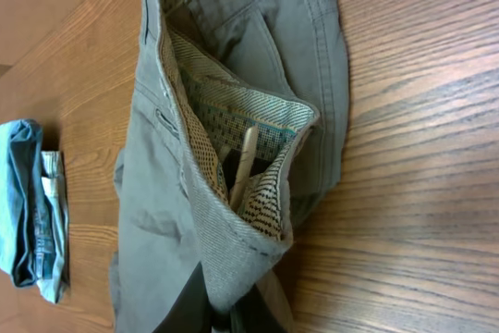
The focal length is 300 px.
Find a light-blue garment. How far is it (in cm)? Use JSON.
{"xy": [24, 178], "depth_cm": 52.5}
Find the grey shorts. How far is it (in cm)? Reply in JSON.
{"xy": [242, 67], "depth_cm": 29.2}
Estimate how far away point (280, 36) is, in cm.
27.5
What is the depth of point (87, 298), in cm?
54.8
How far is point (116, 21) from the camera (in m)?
0.449
